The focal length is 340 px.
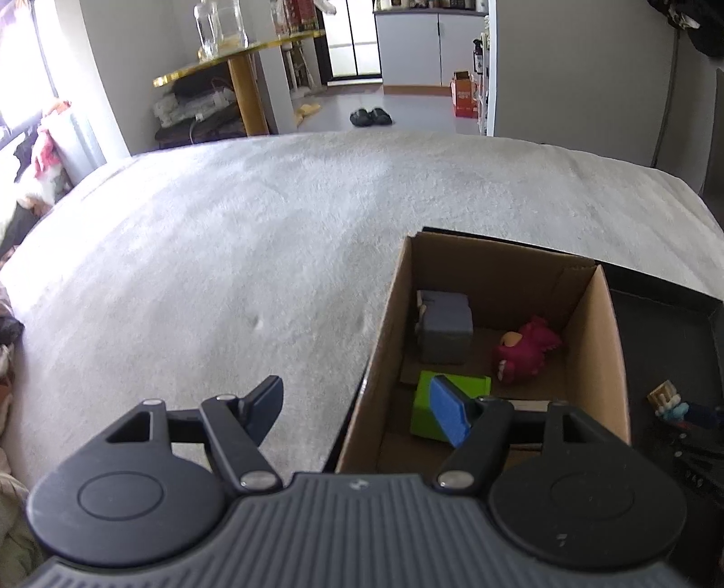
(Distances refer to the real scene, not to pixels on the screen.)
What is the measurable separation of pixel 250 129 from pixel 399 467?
110.4cm

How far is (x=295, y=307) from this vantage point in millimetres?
346

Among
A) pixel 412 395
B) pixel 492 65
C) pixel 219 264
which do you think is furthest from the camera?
pixel 492 65

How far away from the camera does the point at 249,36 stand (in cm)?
122.9

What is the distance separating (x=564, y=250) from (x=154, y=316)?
526 mm

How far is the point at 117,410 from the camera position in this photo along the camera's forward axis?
0.930 feet

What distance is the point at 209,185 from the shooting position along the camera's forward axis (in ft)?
1.987

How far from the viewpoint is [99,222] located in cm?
61.5

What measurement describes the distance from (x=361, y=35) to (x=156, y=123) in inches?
87.92

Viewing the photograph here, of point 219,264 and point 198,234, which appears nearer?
point 219,264

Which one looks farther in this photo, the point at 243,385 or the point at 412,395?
the point at 243,385

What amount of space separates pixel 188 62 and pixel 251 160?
1.406m

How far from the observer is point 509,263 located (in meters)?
0.231

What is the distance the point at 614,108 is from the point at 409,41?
1.714 m

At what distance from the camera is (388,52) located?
85.78 inches

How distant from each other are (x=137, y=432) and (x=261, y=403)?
0.046 m

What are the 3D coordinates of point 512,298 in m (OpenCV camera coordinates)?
(0.126, 0.000, 0.252)

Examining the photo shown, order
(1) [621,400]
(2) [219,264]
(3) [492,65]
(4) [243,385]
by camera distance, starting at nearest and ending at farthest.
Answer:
(1) [621,400] < (4) [243,385] < (2) [219,264] < (3) [492,65]

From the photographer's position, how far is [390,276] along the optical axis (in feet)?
1.184

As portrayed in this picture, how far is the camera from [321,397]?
275 millimetres

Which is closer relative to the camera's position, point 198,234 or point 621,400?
point 621,400

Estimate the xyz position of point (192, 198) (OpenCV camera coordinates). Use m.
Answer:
(-0.323, -0.197, 0.581)

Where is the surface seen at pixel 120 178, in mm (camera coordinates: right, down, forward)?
(-720, -365, 786)
